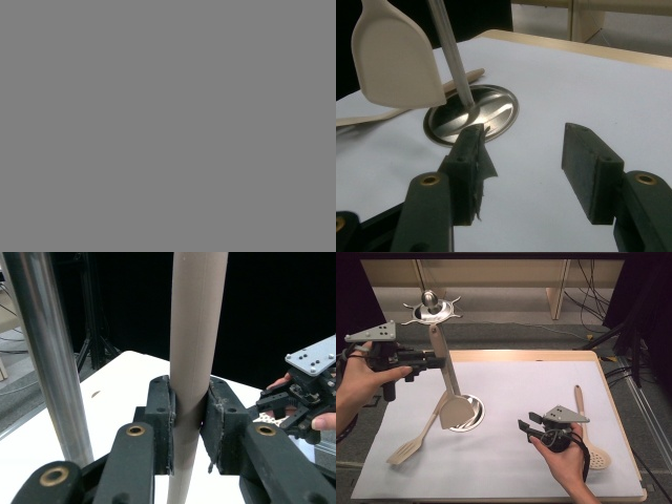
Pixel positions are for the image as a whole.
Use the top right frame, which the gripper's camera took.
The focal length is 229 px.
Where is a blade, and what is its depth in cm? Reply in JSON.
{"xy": [395, 58], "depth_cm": 24.4}
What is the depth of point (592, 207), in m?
0.076
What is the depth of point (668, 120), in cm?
28.1
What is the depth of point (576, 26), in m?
1.641
